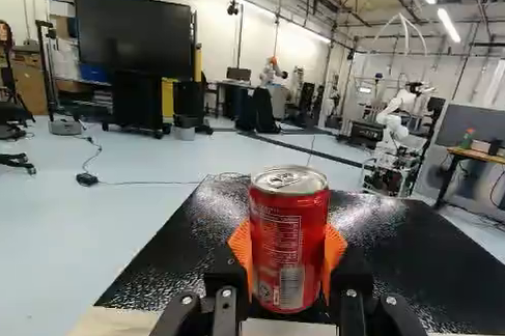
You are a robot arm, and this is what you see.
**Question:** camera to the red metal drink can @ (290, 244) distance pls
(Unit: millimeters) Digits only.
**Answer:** 169

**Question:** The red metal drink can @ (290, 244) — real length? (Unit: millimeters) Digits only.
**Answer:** 110

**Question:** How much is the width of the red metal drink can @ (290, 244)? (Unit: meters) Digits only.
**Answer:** 0.051

